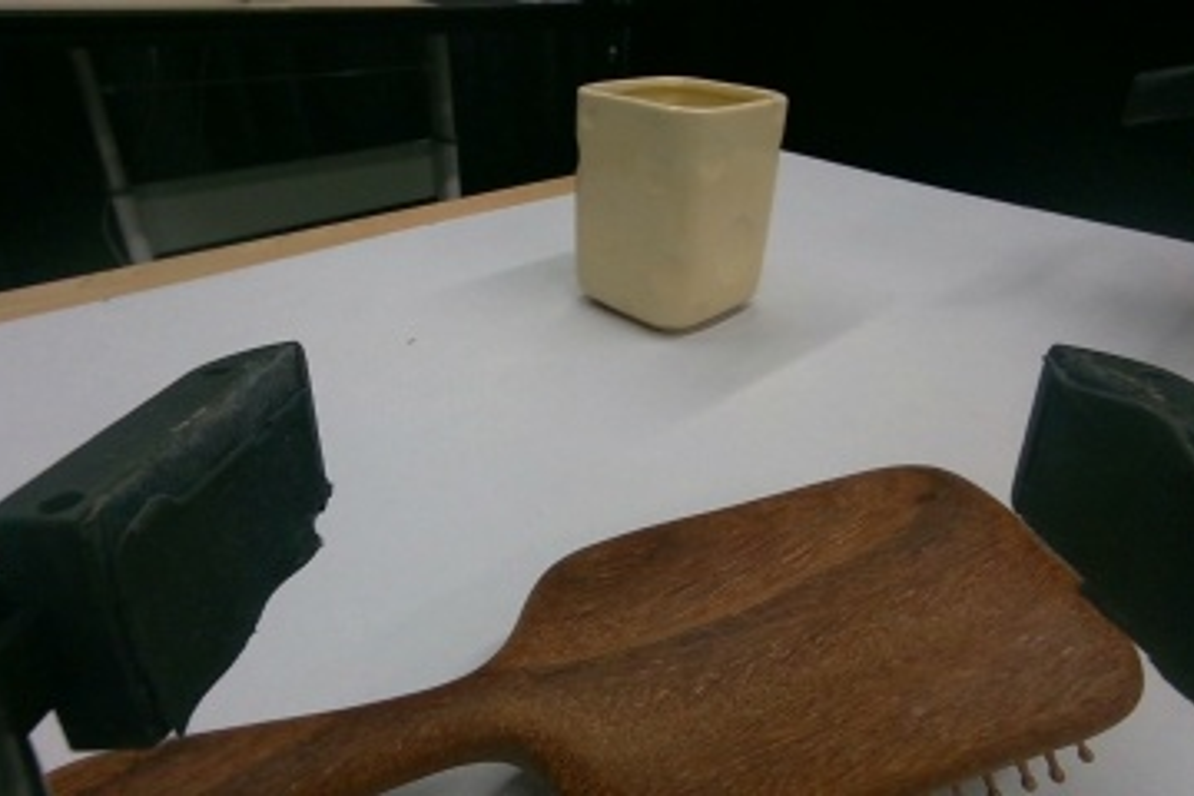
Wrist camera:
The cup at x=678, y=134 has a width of 4 in.
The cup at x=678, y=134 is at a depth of 12 in.
